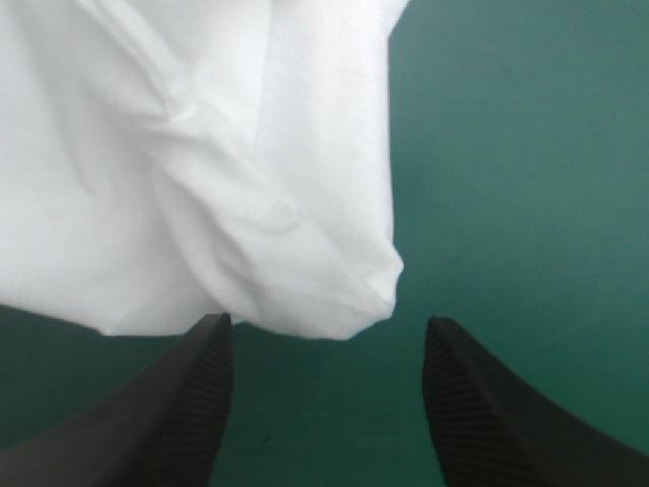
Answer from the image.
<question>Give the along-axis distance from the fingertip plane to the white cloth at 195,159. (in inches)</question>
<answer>About 2.1 inches.</answer>
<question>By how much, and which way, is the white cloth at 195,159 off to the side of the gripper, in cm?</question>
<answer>Left 4.3 centimeters.</answer>
